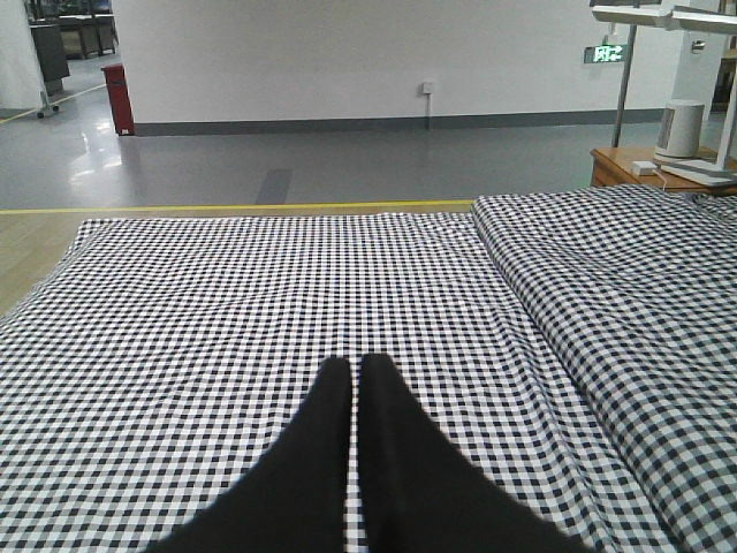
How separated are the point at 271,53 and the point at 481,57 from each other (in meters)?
1.547

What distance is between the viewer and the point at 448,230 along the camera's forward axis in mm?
1386

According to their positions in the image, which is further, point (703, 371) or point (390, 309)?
point (390, 309)

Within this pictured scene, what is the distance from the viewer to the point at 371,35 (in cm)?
414.0

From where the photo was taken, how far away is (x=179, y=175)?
3569mm

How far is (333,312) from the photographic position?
1.044m

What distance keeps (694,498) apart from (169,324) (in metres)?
0.810

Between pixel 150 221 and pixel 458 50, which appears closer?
pixel 150 221

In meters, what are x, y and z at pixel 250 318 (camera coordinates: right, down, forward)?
(-0.185, 0.119, 1.031)

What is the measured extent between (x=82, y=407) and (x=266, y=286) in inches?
16.59

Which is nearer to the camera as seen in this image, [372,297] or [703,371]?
[703,371]

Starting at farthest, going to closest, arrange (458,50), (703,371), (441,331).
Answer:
(458,50)
(441,331)
(703,371)

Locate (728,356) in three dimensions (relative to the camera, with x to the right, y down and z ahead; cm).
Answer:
(49.9, 13.8, 76.3)

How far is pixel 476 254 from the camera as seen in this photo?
126.2 centimetres

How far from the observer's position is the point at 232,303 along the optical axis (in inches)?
42.64

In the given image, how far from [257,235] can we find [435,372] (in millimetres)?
675

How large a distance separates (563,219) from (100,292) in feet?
3.226

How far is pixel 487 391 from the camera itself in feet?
2.721

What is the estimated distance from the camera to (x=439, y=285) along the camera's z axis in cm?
113.4

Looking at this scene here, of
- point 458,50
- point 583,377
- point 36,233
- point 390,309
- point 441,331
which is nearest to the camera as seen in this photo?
point 583,377

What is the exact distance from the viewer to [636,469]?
2.173 ft

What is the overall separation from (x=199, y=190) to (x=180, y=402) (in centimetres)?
262.1

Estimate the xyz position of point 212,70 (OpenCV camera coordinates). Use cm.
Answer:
(-104.3, -135.2, 425.8)
